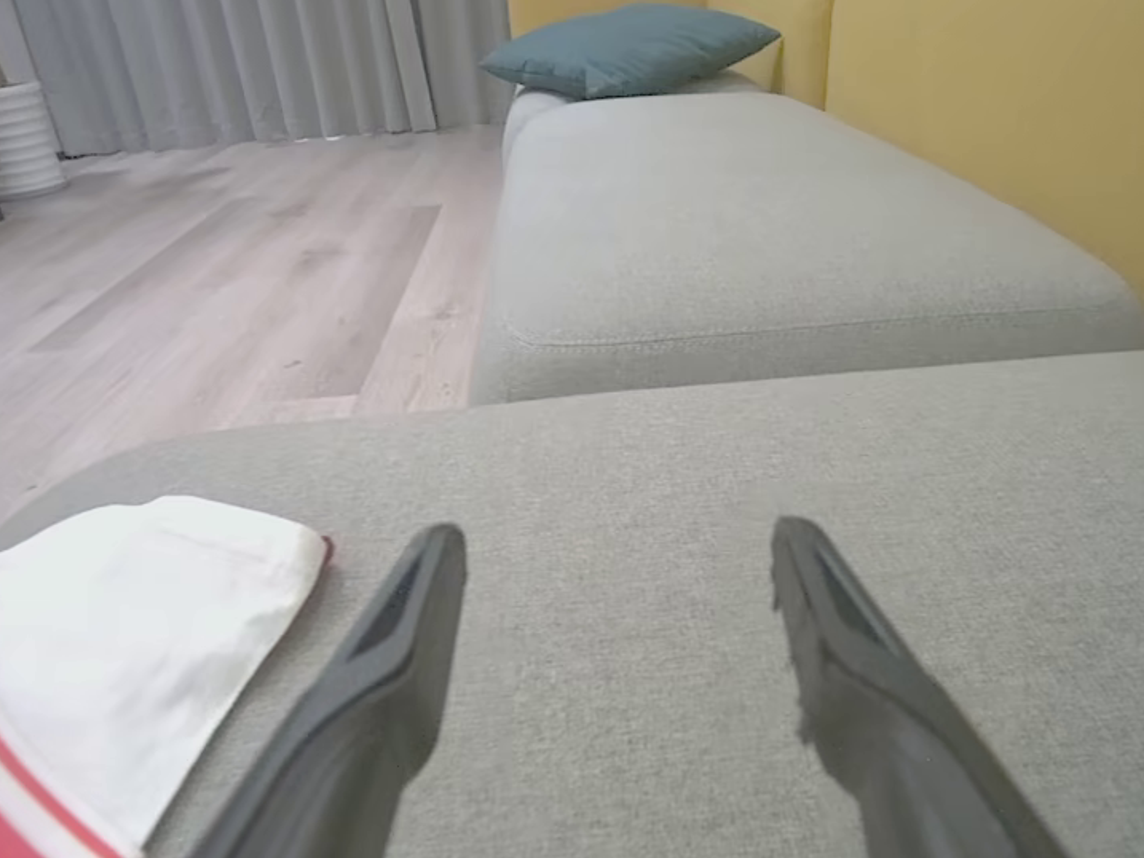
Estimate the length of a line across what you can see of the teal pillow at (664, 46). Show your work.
Actual size ≈ 64.9 cm
Endpoints: (483, 61), (776, 38)
Size in pixels = sqrt((776 - 483)^2 + (61 - 38)^2) = 294 px
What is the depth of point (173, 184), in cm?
284.6
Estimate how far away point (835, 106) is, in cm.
145.6
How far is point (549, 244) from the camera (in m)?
0.74
